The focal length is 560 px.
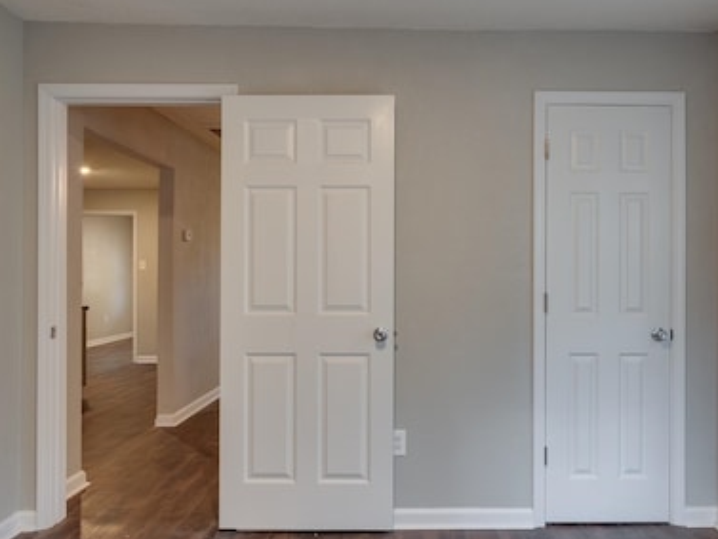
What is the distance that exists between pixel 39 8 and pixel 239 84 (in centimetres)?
93

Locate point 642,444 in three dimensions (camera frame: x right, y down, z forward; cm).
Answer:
(140, 86, 263)

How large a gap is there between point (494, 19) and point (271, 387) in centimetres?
205

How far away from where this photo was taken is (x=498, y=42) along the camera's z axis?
2690 millimetres

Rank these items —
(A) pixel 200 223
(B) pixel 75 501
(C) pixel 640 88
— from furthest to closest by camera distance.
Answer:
(A) pixel 200 223 > (B) pixel 75 501 > (C) pixel 640 88

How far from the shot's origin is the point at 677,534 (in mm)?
2521

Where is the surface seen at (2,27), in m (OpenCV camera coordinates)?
(-1.62, -1.12, 2.76)

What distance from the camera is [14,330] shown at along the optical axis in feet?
9.36

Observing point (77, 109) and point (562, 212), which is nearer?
point (562, 212)

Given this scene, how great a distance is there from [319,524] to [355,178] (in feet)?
5.44

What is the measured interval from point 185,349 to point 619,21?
12.9 ft

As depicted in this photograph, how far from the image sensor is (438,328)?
2.72 meters

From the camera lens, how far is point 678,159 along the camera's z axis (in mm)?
2596

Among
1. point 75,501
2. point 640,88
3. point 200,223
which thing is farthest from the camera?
point 200,223

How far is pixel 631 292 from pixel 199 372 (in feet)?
12.3

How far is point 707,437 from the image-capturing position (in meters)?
2.60

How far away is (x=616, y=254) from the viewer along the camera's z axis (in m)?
2.64

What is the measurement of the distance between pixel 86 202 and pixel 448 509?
25.2ft

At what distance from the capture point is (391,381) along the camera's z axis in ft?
8.82

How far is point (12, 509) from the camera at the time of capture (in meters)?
2.84

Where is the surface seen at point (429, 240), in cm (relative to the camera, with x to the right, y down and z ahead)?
(36, -14, 273)

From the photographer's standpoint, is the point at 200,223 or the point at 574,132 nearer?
the point at 574,132

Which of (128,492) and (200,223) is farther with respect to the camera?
(200,223)
